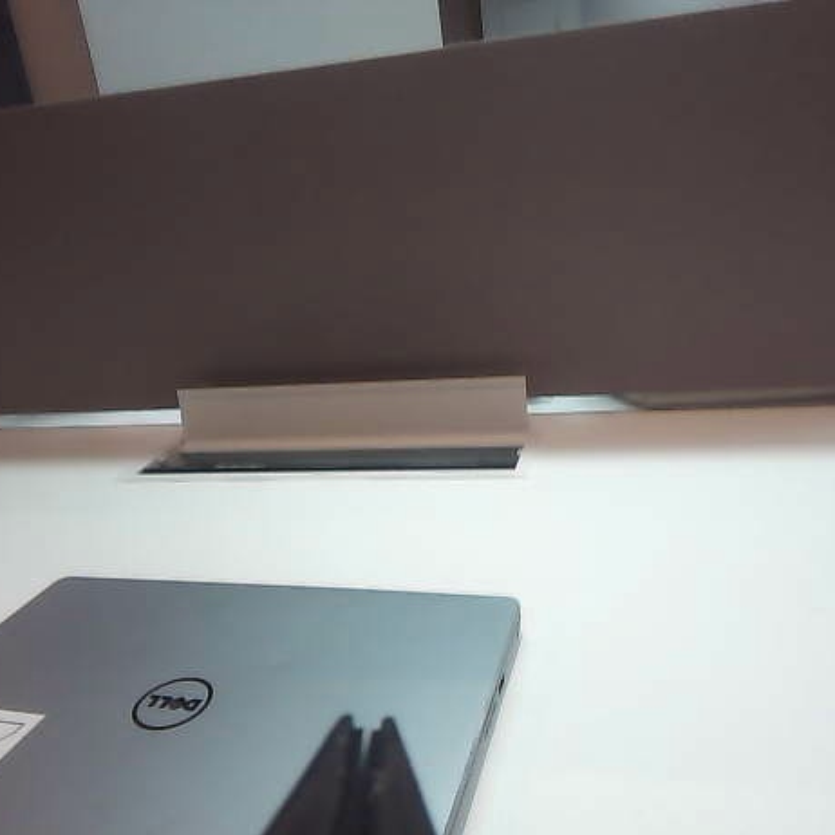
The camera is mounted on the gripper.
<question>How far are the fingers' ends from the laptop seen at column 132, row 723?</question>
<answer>I estimate 36.5 centimeters.</answer>
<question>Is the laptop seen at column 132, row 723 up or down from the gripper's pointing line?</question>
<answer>Move the gripper down.</answer>
